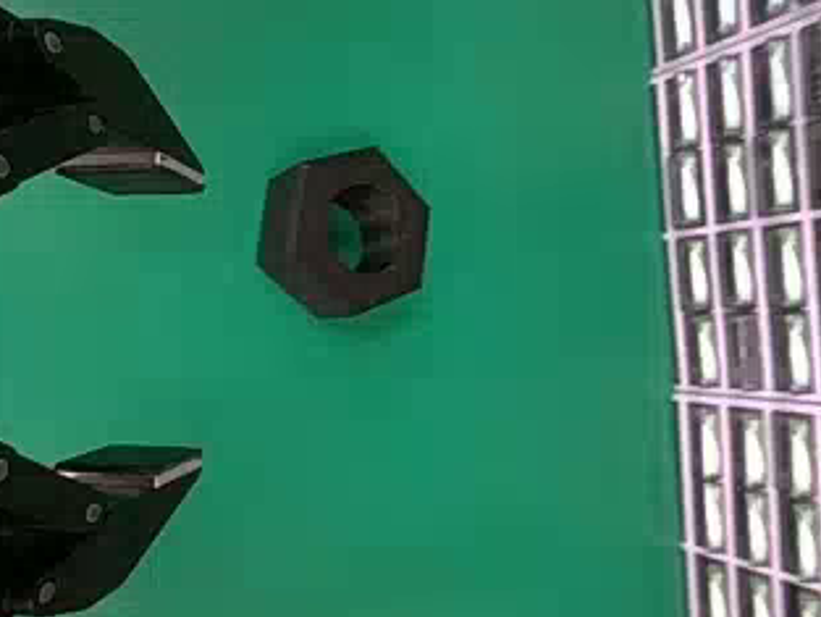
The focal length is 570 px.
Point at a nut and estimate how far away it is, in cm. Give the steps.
Position in the image: (321, 237)
Edge pixels: (260, 232), (426, 232)
Span in pixels = 426 − 260 = 166 px
True span ≈ 9.4 cm
Depth = focal length × true span ÷ span in pixels = 570 × 9.4 ÷ 166 = 32.3 cm
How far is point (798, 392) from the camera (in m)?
0.505
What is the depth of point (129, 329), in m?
0.285
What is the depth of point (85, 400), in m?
0.272
